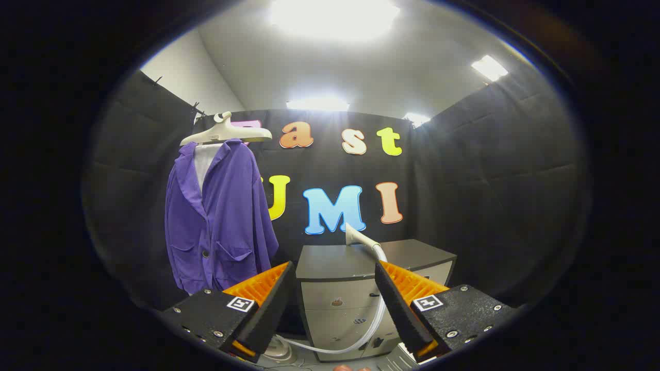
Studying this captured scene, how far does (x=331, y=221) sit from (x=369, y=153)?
23.26 inches

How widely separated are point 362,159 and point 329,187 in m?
0.32

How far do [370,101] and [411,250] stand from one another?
3.21 meters

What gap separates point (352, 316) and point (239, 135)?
0.77 m

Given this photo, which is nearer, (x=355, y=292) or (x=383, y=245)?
(x=355, y=292)

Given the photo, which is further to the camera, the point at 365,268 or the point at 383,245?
the point at 383,245

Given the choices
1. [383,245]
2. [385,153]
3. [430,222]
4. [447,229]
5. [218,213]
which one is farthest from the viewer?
[385,153]

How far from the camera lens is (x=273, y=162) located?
3.293 ft

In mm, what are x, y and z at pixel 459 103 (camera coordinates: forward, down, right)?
(766, -700, 858)

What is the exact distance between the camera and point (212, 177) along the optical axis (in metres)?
0.40

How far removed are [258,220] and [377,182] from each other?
822 mm

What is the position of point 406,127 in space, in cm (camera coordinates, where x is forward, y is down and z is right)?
(123.9, -62.2, 59.2)

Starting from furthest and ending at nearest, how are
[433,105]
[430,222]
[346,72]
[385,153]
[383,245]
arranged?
[433,105], [346,72], [385,153], [430,222], [383,245]

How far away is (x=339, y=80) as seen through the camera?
7.465ft

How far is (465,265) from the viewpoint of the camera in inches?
24.97

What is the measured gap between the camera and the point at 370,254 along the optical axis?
0.54 meters

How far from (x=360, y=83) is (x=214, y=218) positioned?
303.2 centimetres

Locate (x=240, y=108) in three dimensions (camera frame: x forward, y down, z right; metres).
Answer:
(2.780, -2.040, -2.033)

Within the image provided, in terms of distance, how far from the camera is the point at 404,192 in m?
1.09

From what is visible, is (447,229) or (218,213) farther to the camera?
(447,229)

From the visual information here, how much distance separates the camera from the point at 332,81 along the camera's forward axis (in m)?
2.31

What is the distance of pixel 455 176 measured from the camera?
848mm

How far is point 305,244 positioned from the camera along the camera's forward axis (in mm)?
921
